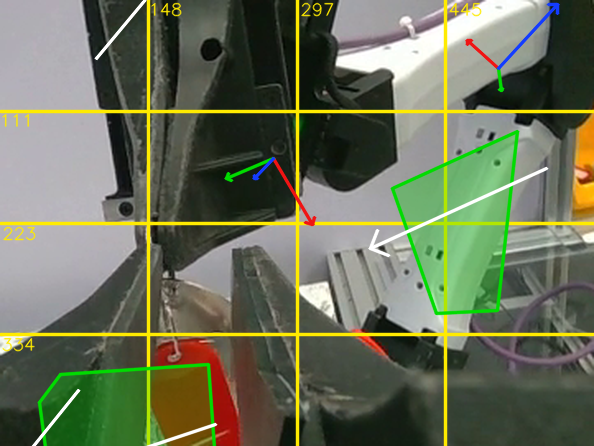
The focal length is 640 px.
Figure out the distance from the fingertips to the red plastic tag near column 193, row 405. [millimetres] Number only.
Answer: 40
